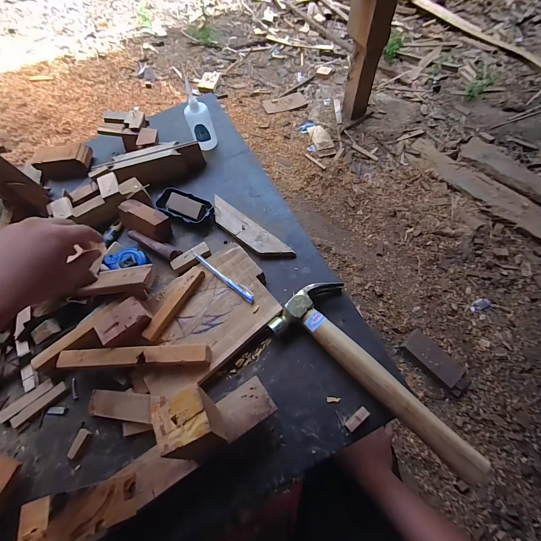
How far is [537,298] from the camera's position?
3.905 feet

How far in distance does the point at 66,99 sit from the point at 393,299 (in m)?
2.340

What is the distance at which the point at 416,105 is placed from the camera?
1787mm

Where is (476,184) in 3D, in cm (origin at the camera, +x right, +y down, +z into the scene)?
(106.7, -44.2, 146.9)

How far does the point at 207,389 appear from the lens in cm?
39.3

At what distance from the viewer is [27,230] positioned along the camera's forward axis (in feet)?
0.942

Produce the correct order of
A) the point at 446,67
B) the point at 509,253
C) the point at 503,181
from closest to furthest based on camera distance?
the point at 509,253, the point at 503,181, the point at 446,67

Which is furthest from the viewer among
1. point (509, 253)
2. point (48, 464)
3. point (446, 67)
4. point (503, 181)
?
point (446, 67)

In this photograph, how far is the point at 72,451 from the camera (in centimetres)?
36.8

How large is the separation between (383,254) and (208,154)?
37.94 inches

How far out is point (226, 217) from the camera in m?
0.514

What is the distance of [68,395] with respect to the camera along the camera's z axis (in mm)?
411

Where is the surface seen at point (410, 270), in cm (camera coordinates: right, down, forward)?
(63.3, 0.4, 126.9)

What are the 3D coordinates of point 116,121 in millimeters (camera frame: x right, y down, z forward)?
(-321, -309, 598)

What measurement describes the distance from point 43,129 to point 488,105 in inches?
109.19

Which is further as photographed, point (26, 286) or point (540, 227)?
point (540, 227)

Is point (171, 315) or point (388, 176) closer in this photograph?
point (171, 315)

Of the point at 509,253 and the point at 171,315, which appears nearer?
the point at 171,315

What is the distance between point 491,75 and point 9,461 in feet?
9.273

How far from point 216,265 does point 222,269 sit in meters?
0.016

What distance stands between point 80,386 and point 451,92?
8.027 ft

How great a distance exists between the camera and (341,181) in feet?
4.976

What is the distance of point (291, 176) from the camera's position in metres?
1.572
